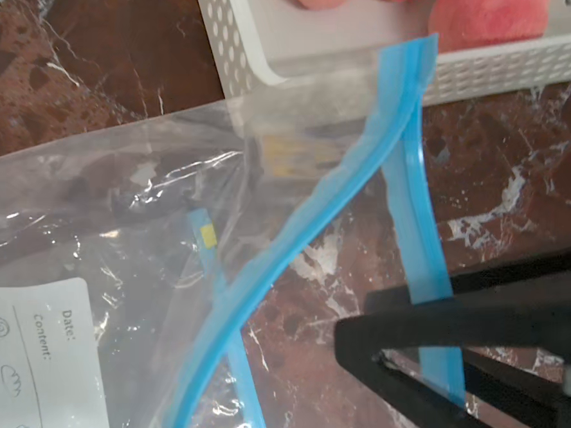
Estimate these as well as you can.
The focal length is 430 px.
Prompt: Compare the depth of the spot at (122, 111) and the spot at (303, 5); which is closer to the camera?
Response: The spot at (122, 111).

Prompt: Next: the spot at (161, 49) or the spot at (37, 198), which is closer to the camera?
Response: The spot at (37, 198).

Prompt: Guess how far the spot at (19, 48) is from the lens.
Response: 27.4 centimetres.

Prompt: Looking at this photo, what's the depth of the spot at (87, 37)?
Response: 29.6 centimetres.

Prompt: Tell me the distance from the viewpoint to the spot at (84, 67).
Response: 29.0 centimetres.

